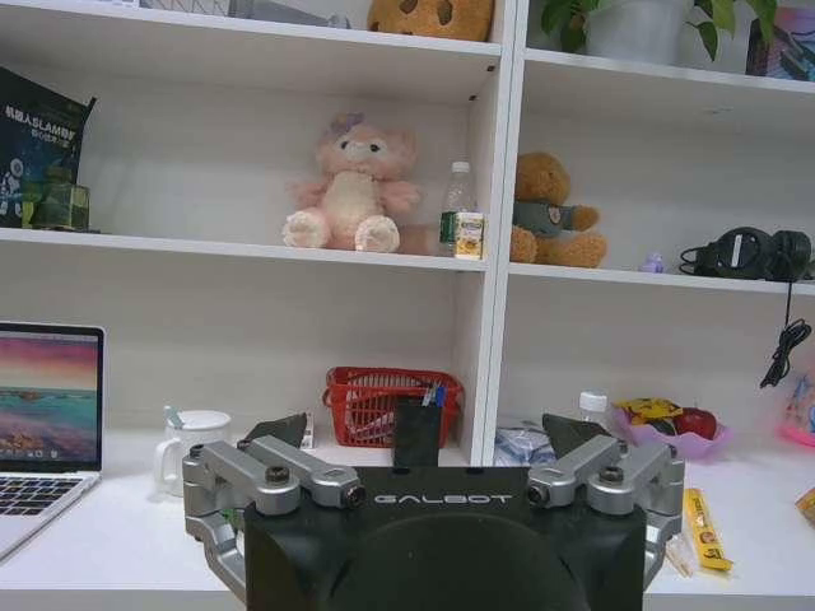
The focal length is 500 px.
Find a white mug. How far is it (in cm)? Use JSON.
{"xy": [205, 427], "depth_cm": 66.1}
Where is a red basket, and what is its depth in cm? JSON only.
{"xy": [361, 395], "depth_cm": 87.6}
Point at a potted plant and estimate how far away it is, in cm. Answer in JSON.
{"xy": [638, 31], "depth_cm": 83.2}
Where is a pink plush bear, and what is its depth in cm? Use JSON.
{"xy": [349, 206], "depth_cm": 88.5}
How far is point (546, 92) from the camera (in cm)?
92.0
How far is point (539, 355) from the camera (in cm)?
108.9
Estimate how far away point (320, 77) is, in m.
0.914
